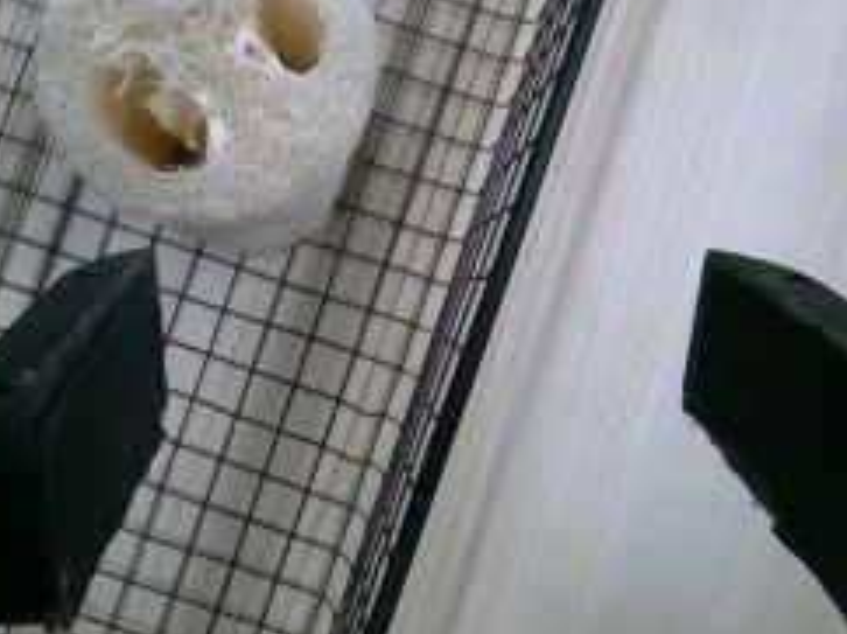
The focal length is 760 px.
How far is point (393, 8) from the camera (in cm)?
21.7
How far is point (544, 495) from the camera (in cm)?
20.9
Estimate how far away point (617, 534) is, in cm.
20.8
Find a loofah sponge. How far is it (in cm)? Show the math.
Pixel: (208, 26)
Edge pixels: (46, 6), (369, 110)
Size in pixels = sqrt((369 - 46)^2 + (110 - 6)^2) = 339 px
Actual size: about 5.9 cm
Distance = focal length * actual size / size in pixels = 760 * 5.9 / 339 = 13.2 cm
